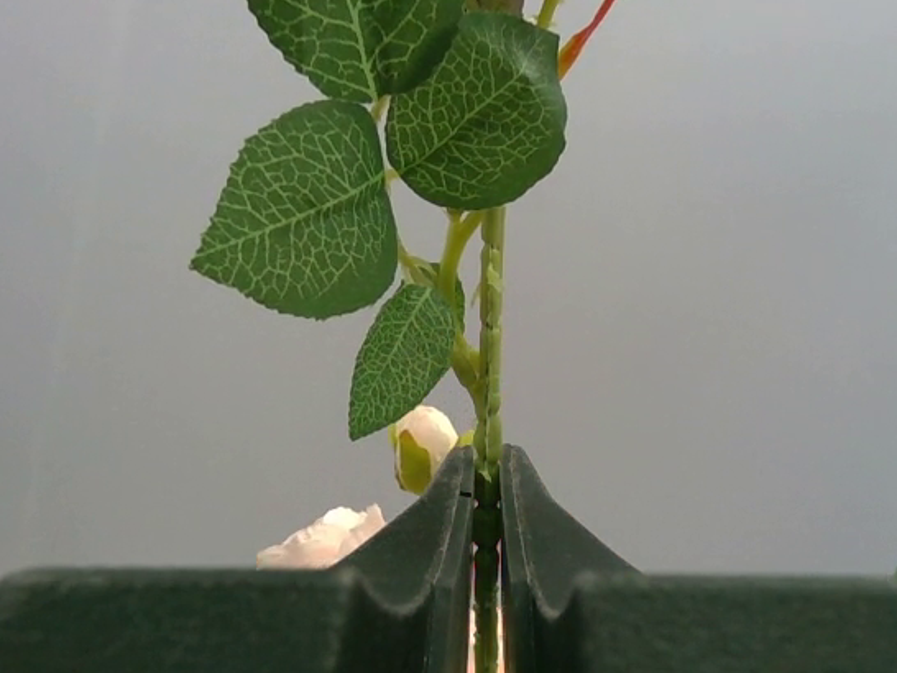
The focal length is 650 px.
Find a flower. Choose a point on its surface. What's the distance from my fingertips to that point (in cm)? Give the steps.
Where the fingertips would meet: pixel (487, 461), depth ~ 14.9 cm
Flower: pixel (424, 437), depth ~ 22.2 cm
Ahead = object depth - fingertip depth = 22.2 - 14.9 = 7.3 cm
Right of the fingertips ~ -2.2 cm
Down from the fingertips ~ 0.1 cm
Total distance = sqrt(ahead**2 + right**2 + down**2) = sqrt(7.3**2 + (-2.2)**2 + 0.1**2) = 7.6 cm
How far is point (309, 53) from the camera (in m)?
0.09
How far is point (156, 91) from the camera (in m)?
0.55
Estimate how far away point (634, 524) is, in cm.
53.9
